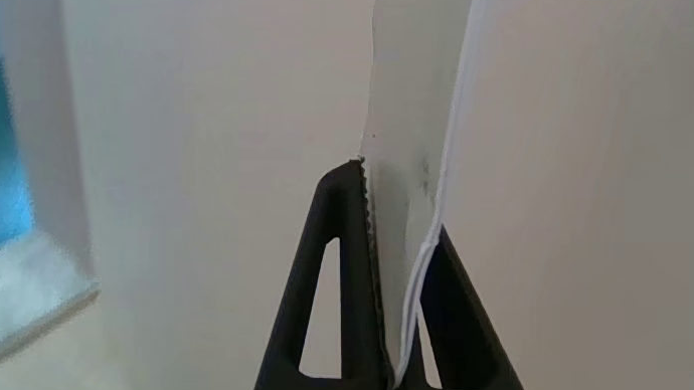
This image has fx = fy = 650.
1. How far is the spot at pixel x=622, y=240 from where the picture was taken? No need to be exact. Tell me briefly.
From the viewpoint of this photo, the spot at pixel x=622, y=240 is 257 millimetres away.
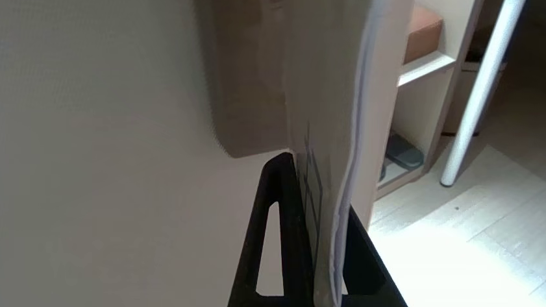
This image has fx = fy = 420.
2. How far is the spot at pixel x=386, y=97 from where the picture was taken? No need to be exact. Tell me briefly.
From the viewpoint of this photo, the spot at pixel x=386, y=97 is 296 millimetres away.
